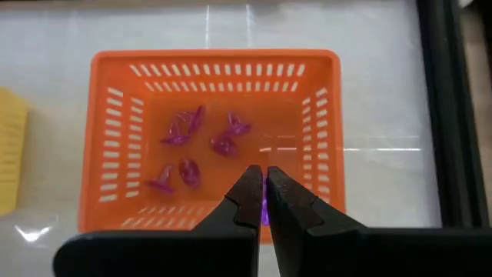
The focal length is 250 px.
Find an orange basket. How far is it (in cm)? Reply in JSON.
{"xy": [275, 85], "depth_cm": 18.8}
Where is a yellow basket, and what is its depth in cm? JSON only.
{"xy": [12, 104], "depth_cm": 19.4}
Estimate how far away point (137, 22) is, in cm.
21.7
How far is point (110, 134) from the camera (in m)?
0.16
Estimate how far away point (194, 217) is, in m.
0.17
